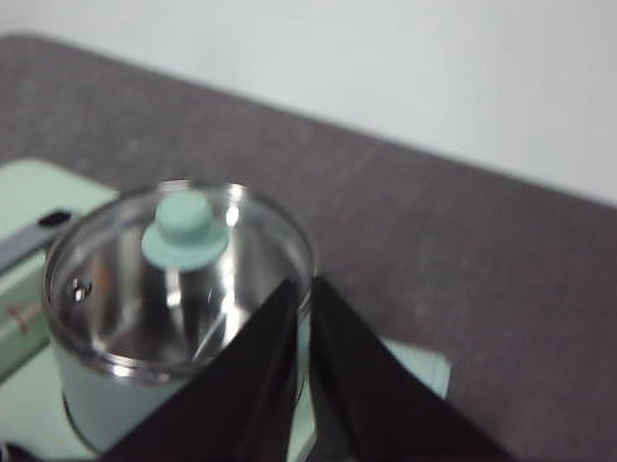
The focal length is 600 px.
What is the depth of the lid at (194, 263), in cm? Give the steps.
Real span ≈ 15.5 cm
Endpoints: (56, 339), (286, 213)
Span in the image = √((286 − 56)² + (339 − 213)²) = 262 px
Distance = focal length × real span ÷ span in the image = 600 × 15.5 ÷ 262 = 35.5 cm
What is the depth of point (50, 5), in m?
1.007
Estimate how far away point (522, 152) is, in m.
0.741
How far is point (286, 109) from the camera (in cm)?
87.5
